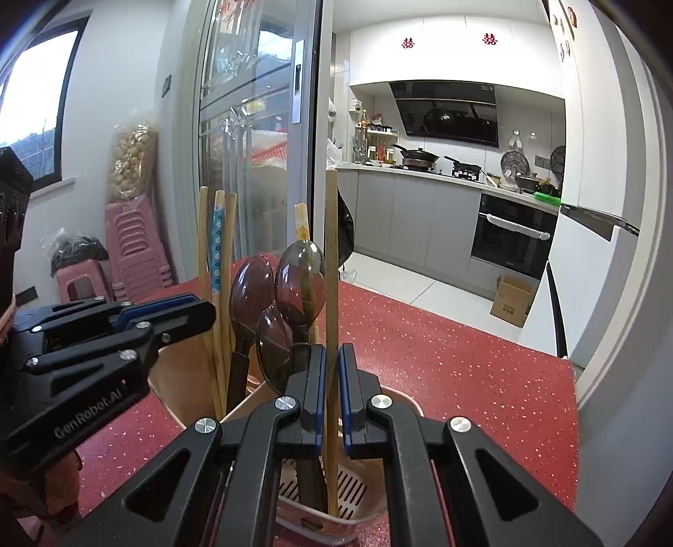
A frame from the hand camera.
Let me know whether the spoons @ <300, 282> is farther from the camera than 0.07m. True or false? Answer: True.
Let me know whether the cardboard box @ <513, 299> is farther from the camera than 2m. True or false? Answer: False.
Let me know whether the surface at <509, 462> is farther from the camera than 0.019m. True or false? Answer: True.
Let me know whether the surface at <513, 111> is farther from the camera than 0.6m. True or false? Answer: True.
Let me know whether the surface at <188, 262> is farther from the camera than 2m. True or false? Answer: False.
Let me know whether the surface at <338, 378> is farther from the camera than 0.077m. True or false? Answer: True.
